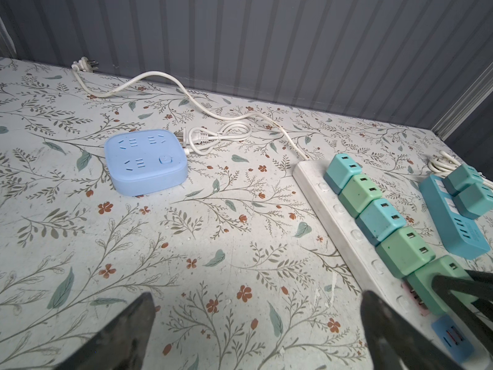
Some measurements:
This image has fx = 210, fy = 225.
- Is the white power strip offset to the left relative to the end effector? Format: JSON
- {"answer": false}
- To head to the light-blue socket block at (x=475, y=201), should the white power strip move down or up in the image? Format: JSON
- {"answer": "up"}
- The white power strip is fixed in place; which horizontal direction should the light-blue socket block at (x=475, y=201) be shifted to reach it? Format: JSON
- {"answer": "left"}
- For horizontal centring in the photo, must the blue square socket block at (x=463, y=239) travel left or right? Format: JSON
- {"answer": "left"}
